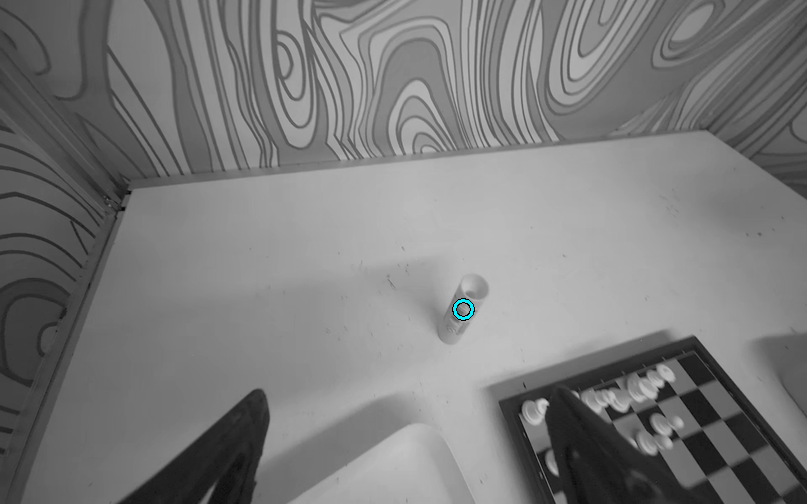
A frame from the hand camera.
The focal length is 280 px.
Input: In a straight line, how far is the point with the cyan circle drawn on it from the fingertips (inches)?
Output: 6.1 inches
